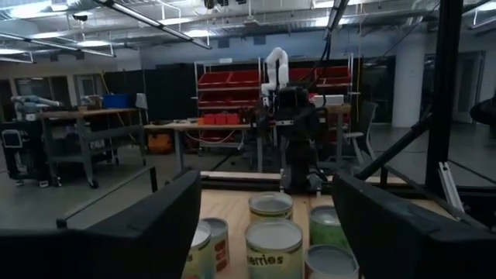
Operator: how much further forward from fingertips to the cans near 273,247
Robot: It's 4.6 inches.
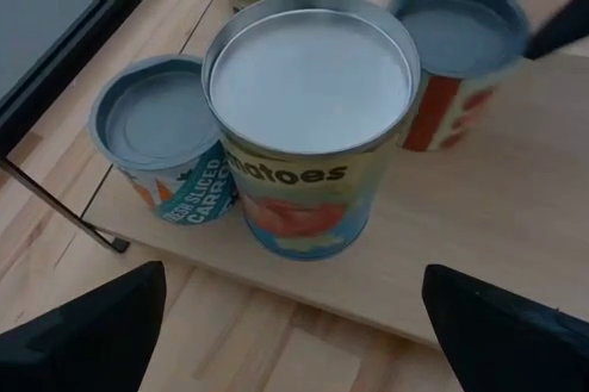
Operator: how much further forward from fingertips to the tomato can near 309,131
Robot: It's 0.7 inches.
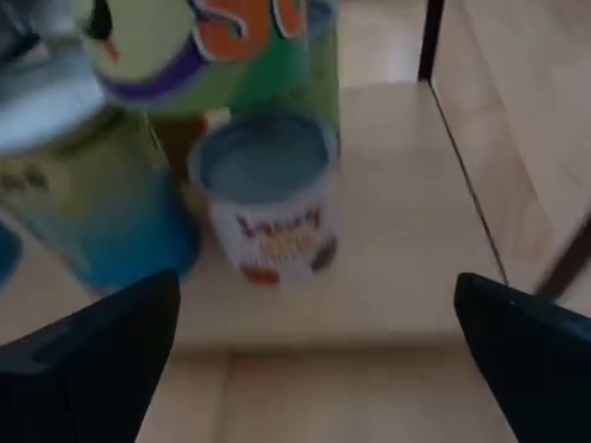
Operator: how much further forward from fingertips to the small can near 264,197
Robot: It's 2.4 inches.
